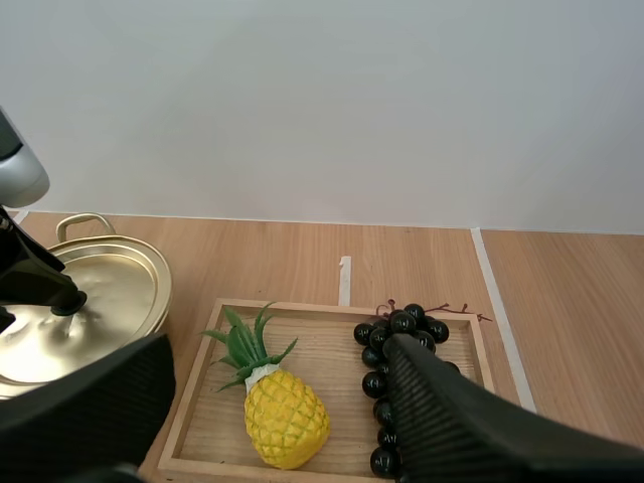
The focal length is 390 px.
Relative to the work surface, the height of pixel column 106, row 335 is 7.2 centimetres.
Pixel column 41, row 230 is 0.0 centimetres above the work surface.
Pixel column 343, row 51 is 21.5 centimetres above the work surface.
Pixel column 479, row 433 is 27.6 centimetres above the work surface.
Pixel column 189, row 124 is 13.9 centimetres above the work surface.
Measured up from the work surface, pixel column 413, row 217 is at 1.5 centimetres.
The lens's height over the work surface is 34.2 centimetres.
